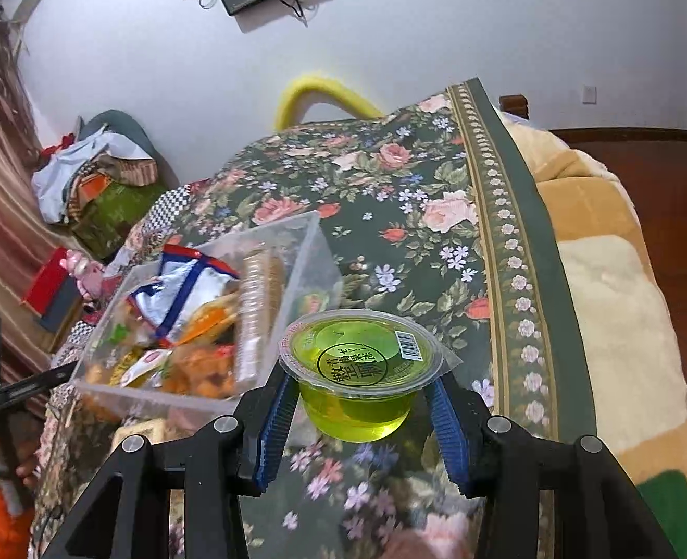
Is the gap between the camera and the spot at <182, 387> smaller than 10 centimeters? Answer yes or no.
Answer:
No
Let me know whether the floral bedspread located at <420, 232> is farther from the camera than 70 centimeters. Answer yes or no.
Answer:
No
Range to the spot at <528, 40>? Tell me briefly.
Answer:
88.6 centimeters or so.
